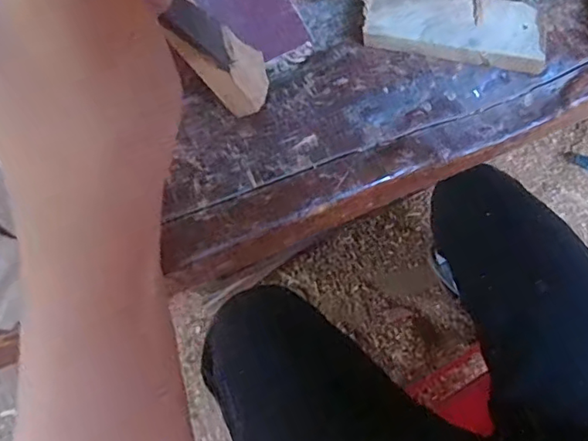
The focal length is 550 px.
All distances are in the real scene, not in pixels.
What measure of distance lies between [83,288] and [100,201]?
3.1 cm

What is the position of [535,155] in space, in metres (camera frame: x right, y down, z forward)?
(0.558, -0.147, 1.176)

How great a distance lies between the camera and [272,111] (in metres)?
0.292

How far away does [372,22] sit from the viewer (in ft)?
0.941

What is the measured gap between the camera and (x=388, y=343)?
112.3cm

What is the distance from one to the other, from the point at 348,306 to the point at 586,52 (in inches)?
36.19

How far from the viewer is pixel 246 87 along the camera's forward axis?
27.3cm

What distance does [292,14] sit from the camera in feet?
1.034

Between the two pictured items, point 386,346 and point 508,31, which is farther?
point 386,346

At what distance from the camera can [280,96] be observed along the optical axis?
296mm

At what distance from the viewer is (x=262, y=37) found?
31.4 centimetres

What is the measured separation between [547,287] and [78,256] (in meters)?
0.496

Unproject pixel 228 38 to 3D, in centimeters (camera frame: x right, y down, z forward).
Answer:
(-3.1, -8.9, 26.4)

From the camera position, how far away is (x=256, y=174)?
0.283m

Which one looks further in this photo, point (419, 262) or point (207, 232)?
point (419, 262)

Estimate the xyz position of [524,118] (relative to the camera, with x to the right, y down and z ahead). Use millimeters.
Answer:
(130, -57, 288)

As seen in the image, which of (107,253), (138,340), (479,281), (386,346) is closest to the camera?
(107,253)

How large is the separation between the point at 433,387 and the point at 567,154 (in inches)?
23.25

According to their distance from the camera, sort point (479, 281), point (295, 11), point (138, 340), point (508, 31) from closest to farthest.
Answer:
1. point (138, 340)
2. point (508, 31)
3. point (295, 11)
4. point (479, 281)

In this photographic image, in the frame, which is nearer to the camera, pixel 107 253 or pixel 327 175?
pixel 107 253

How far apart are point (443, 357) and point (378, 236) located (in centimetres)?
27.8

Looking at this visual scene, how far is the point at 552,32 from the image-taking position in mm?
285

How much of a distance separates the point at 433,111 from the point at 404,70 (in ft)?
0.093
